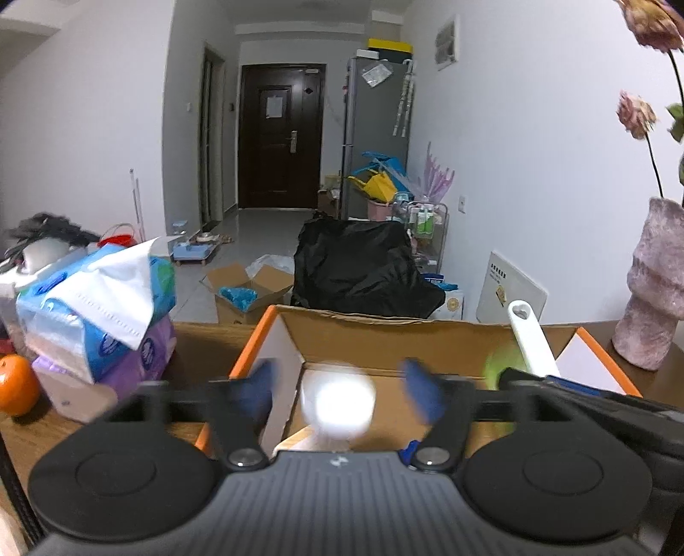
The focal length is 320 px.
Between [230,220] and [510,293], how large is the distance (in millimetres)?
3374

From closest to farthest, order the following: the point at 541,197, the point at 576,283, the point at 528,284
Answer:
the point at 576,283 → the point at 541,197 → the point at 528,284

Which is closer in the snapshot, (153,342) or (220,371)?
(153,342)

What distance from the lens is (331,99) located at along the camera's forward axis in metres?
3.81

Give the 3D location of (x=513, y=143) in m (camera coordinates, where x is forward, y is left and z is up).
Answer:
(1.081, -0.707, 0.585)

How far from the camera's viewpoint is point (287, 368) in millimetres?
278

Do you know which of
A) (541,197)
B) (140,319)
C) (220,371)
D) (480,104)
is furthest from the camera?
(480,104)

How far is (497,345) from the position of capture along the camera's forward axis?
0.955 ft

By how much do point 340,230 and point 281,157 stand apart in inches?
128.41

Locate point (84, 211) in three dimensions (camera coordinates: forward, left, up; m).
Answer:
(2.034, 2.194, 0.633)

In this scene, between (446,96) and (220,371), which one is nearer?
(220,371)

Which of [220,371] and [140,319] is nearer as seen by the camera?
[140,319]

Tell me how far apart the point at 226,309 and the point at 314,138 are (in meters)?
3.32

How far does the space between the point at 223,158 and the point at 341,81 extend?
1.88m

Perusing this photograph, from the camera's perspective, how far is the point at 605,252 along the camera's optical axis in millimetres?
651

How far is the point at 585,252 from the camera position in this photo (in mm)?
735

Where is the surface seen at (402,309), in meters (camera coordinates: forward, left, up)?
(1.232, -0.239, -0.093)

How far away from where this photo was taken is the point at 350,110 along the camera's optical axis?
241.8 centimetres

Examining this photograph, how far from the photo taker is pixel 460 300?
5.078 feet

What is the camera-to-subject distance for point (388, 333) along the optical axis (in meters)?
0.29

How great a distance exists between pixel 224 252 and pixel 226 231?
25.97 inches

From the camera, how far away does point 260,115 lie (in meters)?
3.83

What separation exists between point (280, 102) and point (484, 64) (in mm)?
3323
